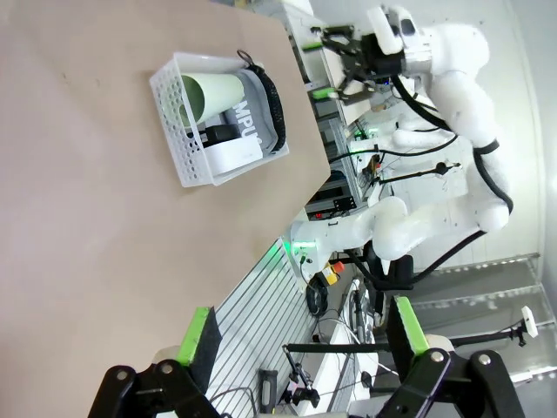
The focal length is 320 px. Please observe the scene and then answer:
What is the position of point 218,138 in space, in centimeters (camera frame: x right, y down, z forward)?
(-10.5, -12.9, 52.9)

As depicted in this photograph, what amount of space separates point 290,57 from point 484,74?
2.555 m

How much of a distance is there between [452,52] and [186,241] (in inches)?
21.87

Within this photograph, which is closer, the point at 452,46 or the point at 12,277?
the point at 12,277

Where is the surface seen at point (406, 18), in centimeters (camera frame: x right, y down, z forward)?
(20.6, -31.4, 41.2)

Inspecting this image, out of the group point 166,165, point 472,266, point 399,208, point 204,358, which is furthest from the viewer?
point 472,266

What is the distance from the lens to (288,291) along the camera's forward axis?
1027 mm

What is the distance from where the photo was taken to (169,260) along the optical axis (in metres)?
0.455

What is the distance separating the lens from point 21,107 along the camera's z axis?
0.268 meters

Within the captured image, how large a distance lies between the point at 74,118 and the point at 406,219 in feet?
2.629

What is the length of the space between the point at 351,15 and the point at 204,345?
11.282 feet

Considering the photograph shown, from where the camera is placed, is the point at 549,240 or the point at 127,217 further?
the point at 549,240

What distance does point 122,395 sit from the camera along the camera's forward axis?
0.077 metres

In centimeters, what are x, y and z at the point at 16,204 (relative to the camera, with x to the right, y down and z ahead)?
(-28.9, -1.0, 26.3)

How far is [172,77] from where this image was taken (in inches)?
16.56

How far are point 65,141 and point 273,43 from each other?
2.502 ft

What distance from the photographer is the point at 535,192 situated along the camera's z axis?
2.560 metres

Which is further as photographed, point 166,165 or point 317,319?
point 317,319

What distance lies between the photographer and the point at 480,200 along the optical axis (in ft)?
1.974

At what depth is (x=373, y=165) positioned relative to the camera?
2.264 meters

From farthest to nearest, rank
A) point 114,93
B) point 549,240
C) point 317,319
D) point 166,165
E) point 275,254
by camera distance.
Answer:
point 549,240 > point 317,319 > point 275,254 > point 166,165 > point 114,93

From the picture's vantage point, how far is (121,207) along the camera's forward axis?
15.49 inches

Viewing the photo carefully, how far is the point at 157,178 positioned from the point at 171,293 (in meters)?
0.177
